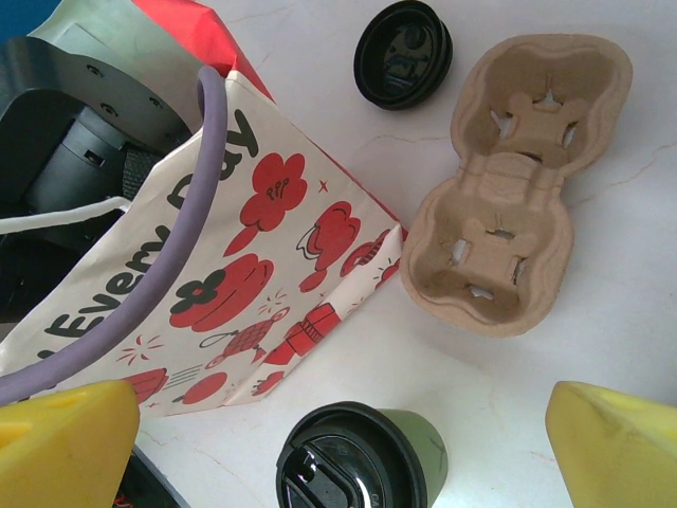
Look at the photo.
camera to the spot at (327, 96) distance pls
(1) 203 centimetres
(2) 95 centimetres
(3) 431 centimetres
(4) 45 centimetres
Answer: (4)
camera to the spot at (655, 465) distance pls
(1) 54 centimetres
(2) 6 centimetres
(3) 27 centimetres
(4) 13 centimetres
Answer: (2)
camera to the spot at (161, 108) distance pls
(1) 10 centimetres
(2) 68 centimetres
(3) 19 centimetres
(4) 36 centimetres
Answer: (3)
camera to the spot at (620, 150) distance pls
(1) 10 centimetres
(2) 30 centimetres
(3) 20 centimetres
(4) 14 centimetres
Answer: (2)
camera to the spot at (330, 394) distance pls
(1) 19 centimetres
(2) 36 centimetres
Answer: (2)
camera to the spot at (488, 162) distance pls
(1) 285 centimetres
(2) 133 centimetres
(3) 62 centimetres
(4) 29 centimetres
Answer: (4)
Checking: how far is the spot at (163, 346) from my camera right now?
(1) 22 centimetres
(2) 32 centimetres
(3) 14 centimetres
(4) 10 centimetres
Answer: (1)
distance the spot at (330, 394) and the spot at (620, 150)
(1) 16 centimetres
(2) 55 centimetres
(3) 100 centimetres
(4) 30 centimetres
Answer: (4)
